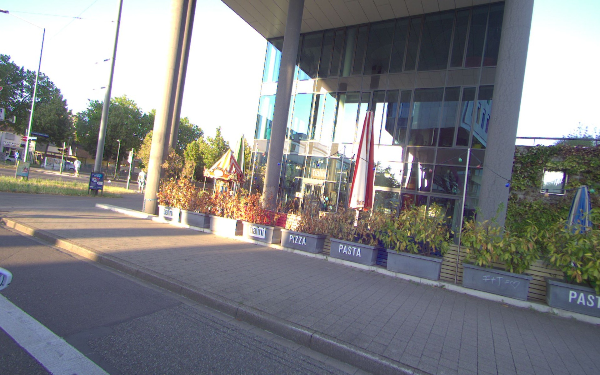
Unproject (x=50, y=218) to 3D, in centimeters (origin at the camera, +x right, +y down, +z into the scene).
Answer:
(-663, 57, 814)

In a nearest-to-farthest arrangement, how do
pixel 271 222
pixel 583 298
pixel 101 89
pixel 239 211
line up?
pixel 583 298, pixel 271 222, pixel 239 211, pixel 101 89

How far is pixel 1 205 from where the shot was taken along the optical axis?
386 inches

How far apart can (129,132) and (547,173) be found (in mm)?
64155

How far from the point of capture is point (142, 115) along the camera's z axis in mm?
73299

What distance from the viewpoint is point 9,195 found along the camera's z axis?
12.7 m

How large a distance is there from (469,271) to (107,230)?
7.96 metres

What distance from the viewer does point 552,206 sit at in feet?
51.8

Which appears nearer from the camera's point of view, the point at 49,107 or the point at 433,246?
the point at 433,246

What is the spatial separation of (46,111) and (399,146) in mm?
56412

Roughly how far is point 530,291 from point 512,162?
322 centimetres

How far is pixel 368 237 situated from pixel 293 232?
69.4 inches

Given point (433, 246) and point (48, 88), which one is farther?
point (48, 88)

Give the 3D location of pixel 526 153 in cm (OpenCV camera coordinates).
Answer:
(1211, -221, 1662)

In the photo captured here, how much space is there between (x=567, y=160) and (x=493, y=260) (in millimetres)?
14482

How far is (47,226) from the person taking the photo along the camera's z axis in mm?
7097

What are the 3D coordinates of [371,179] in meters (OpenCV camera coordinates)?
(2.41, -0.55, 10.58)

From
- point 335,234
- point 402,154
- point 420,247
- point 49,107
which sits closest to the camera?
point 420,247

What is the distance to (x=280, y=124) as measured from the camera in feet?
38.9

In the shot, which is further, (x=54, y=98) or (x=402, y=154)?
(x=54, y=98)

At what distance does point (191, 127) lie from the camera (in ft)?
243

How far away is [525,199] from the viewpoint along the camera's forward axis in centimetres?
1646

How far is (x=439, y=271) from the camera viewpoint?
5.82 meters
